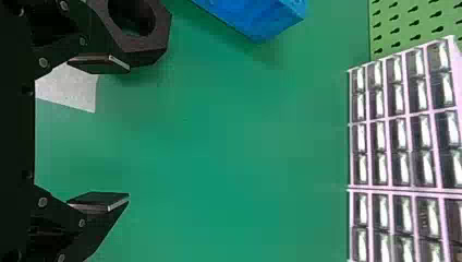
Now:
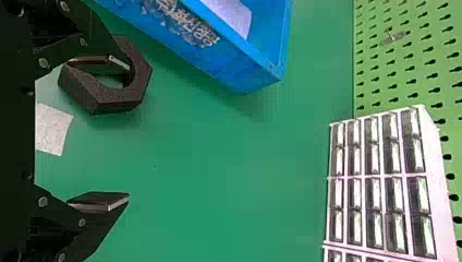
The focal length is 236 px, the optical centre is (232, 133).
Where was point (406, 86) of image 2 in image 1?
[430, 21]
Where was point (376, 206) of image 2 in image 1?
[402, 146]
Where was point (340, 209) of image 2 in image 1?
[364, 153]
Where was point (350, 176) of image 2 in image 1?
[372, 120]
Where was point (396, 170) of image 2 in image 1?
[422, 108]
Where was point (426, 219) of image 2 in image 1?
[456, 152]
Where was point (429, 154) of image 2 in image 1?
[460, 86]
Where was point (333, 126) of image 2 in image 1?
[352, 71]
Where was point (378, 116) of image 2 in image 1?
[402, 54]
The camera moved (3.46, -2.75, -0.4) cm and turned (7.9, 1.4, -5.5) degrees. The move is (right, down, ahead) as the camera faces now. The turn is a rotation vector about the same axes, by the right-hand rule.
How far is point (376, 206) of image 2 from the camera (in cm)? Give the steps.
Match in image 1: (402, 146)
Lens distortion: small
Corrected for the turn = (402, 146) rotated by (-7.9, -1.4, 5.5) degrees = (393, 195)
Parallax in x = 393 - 376 = 17 px
Pixels from centre = 393 - 232 = 161 px
Depth = (focal length * move right - pixels from centre * move ahead) / parallax = (236 * 3.46 - 161 * (-0.4)) / 17 = (816.56 - (-64.4)) / 17 = 880.96 / 17 = 51.8 cm
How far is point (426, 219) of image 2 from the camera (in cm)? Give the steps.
Match in image 1: (456, 152)
Lens distortion: small
Corrected for the turn = (456, 152) rotated by (-7.9, -1.4, 5.5) degrees = (447, 206)
Parallax in x = 447 - 426 = 21 px
Pixels from centre = 447 - 232 = 215 px
Depth = (focal length * move right - pixels from centre * move ahead) / parallax = (236 * 3.46 - 215 * (-0.4)) / 21 = (816.56 - (-86)) / 21 = 902.56 / 21 = 43.0 cm
